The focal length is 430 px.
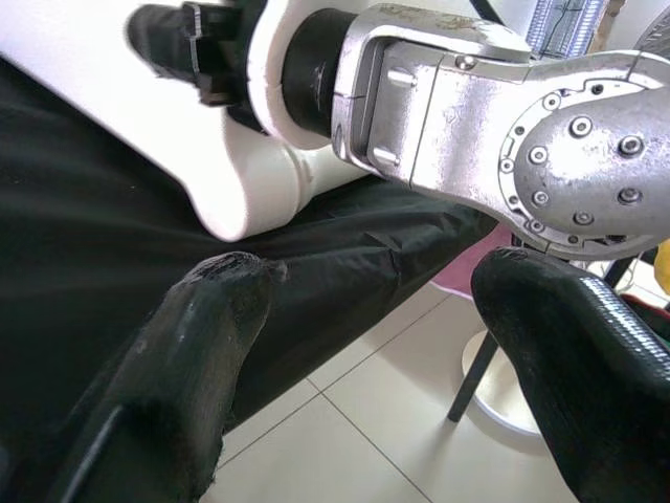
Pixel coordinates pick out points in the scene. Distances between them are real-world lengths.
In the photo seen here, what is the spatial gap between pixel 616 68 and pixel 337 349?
0.585 feet

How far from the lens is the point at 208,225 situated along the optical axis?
26.9 centimetres

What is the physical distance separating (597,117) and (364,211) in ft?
0.603

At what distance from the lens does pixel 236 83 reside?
164 millimetres

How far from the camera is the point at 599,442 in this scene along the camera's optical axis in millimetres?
61

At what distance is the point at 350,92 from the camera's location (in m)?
0.143

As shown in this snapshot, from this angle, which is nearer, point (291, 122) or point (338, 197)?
point (291, 122)

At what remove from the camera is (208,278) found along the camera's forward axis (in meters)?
0.078

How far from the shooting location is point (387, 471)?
83.1 centimetres

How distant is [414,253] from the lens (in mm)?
279

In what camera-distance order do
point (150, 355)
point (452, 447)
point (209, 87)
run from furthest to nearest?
point (452, 447) > point (209, 87) > point (150, 355)

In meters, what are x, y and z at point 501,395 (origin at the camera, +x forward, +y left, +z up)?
(0.929, -0.355, -0.324)

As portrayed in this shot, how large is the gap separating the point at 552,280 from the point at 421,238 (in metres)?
0.212

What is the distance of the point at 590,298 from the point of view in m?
0.068

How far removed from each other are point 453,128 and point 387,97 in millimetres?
25

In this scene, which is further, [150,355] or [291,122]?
[291,122]

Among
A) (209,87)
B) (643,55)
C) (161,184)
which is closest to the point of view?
(643,55)

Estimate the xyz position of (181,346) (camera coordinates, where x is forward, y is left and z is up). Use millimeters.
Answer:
(62, 23, -14)

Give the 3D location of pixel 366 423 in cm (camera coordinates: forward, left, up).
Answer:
(88.5, -5.7, -36.7)

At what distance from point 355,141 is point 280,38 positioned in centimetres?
4.4

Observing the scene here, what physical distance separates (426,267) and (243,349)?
22.0 cm

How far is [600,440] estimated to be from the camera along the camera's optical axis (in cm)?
6.1
